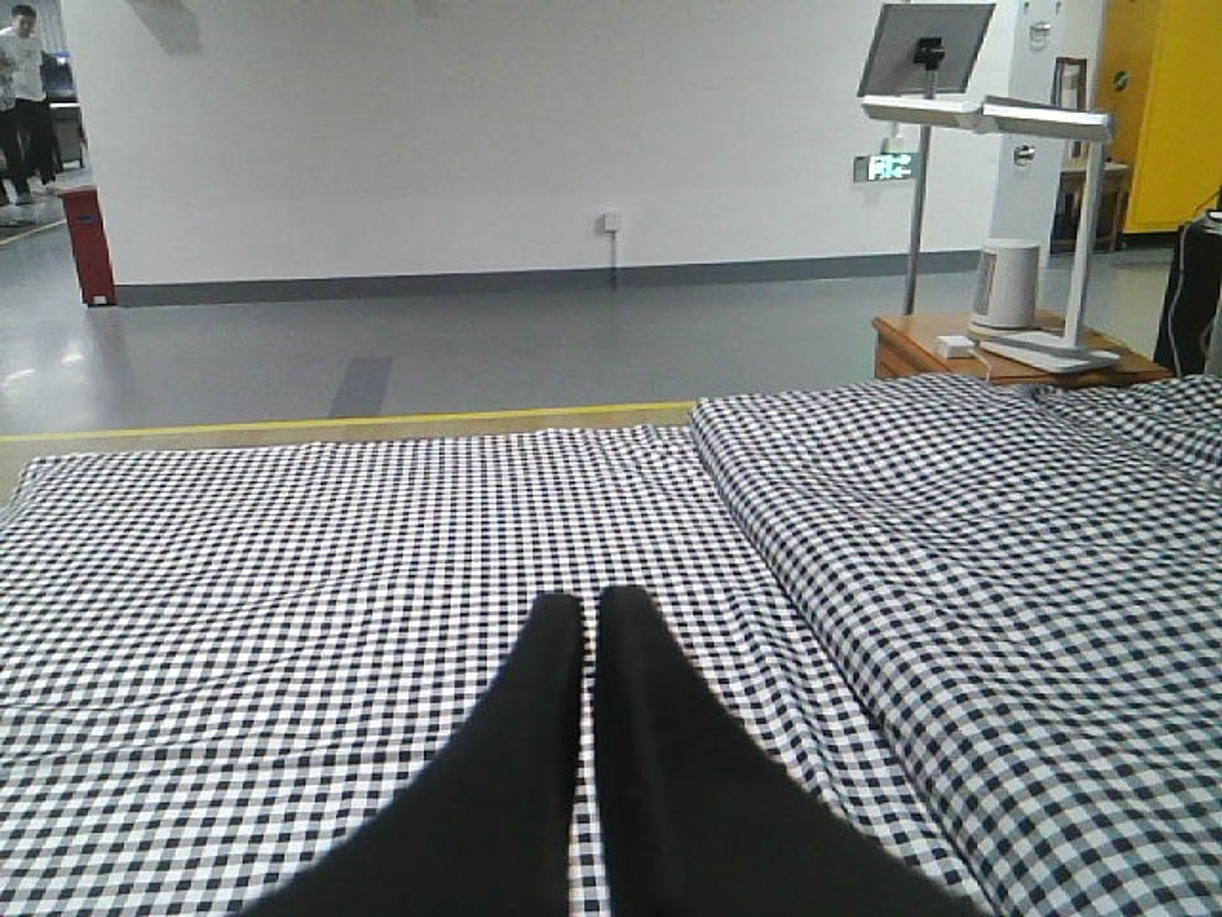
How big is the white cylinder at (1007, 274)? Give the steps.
True size ≈ 18.2 cm
Endpoints: (1001, 329), (1012, 238)
Size in the image = √((1012 - 1001)² + (329 - 238)²) = 92 px
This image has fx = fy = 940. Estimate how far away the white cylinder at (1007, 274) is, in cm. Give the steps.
Depth = focal length × true size / size in the image = 940 × 18.2 / 92 = 186.0 cm
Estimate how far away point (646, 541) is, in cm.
114.5
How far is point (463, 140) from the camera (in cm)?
435.5
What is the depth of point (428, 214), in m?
4.464
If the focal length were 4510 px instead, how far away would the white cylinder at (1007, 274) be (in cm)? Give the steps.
Depth = focal length × true size / size in the image = 4510 × 18.2 / 92 = 892.2 cm
